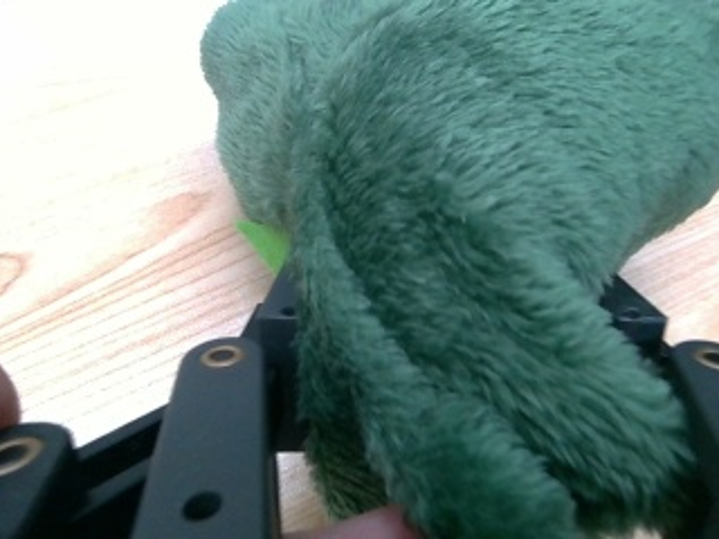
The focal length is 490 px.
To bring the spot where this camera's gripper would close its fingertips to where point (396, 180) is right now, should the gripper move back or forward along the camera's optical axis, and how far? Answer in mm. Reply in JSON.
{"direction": "back", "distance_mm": 45}

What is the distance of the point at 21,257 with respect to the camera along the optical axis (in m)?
0.137

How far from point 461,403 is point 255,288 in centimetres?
8.5

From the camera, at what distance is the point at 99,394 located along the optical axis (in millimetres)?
121

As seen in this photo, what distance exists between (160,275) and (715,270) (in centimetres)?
16.3

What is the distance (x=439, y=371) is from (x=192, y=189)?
0.111 meters

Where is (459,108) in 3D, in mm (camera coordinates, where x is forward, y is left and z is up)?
(66, -14, 22)

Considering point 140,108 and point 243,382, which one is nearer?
point 243,382

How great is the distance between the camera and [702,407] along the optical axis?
5.8 cm

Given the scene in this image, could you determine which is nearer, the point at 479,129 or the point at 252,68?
the point at 479,129

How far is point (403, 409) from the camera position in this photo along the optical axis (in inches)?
2.48

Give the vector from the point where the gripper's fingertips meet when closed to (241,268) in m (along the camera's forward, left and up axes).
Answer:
(0.024, 0.049, 0.008)

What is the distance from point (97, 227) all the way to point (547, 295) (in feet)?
0.419

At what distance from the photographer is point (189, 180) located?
0.492 ft

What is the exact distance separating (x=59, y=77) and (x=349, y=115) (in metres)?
0.143

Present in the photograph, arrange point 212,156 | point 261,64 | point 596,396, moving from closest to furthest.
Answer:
point 596,396 < point 261,64 < point 212,156

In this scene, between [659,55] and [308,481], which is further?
[308,481]

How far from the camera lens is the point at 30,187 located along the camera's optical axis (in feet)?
0.482

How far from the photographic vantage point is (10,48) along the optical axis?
0.172 metres

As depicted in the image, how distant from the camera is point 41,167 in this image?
5.91 inches

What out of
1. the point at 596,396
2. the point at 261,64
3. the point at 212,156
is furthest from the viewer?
the point at 212,156

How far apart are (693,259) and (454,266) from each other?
12.0 centimetres

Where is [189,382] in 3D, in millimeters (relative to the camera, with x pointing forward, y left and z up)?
(69, 23, -16)

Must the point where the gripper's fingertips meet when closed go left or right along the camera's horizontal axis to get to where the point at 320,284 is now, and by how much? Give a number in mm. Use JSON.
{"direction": "left", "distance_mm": 22}

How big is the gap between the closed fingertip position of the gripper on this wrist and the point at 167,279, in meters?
0.072

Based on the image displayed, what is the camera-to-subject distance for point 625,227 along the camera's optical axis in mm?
68

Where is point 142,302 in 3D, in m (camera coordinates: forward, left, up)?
(0.132, 0.057, -0.009)
